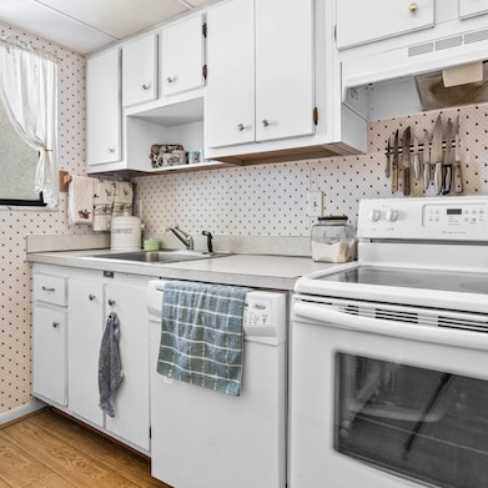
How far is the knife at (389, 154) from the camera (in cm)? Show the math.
Edges: (389, 136), (388, 178)
Physical span parallel to the image plane: about 19.8 cm
Apparent span = sqrt((389 - 388)^2 + (178 - 136)^2) = 42 px
Focal length: about 370 px
Distance = focal length * physical span / apparent span = 370 * 19.8 / 42 = 174.4 cm
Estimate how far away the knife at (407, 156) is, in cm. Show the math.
Edges: (406, 127), (407, 196)
Physical span parallel to the image plane: about 31.7 cm
Apparent span = sqrt((407 - 406)^2 + (196 - 127)^2) = 69 px
Distance = focal length * physical span / apparent span = 370 * 31.7 / 69 = 170.0 cm
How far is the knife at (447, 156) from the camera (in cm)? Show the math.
Edges: (448, 118), (446, 194)
Physical span parallel to the image plane: about 33.2 cm
Apparent span = sqrt((448 - 446)^2 + (194 - 118)^2) = 76 px
Distance = focal length * physical span / apparent span = 370 * 33.2 / 76 = 161.6 cm
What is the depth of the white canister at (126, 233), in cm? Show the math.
Edges: (126, 215), (126, 251)
Physical span parallel to the image plane: about 23.9 cm
Apparent span = 251 - 215 = 36 px
Distance = focal length * physical span / apparent span = 370 * 23.9 / 36 = 245.6 cm
